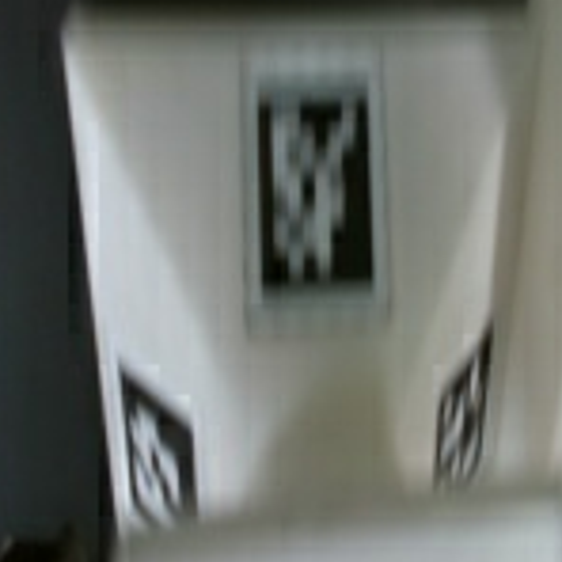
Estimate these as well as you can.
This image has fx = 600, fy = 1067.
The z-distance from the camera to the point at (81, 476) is 5.5 in.
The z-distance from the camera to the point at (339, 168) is 4.5 in.
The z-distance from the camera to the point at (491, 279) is 4.7 in.
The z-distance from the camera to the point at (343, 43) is 4.4 in.
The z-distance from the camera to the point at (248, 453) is 4.6 in.
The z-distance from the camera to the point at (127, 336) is 4.8 in.
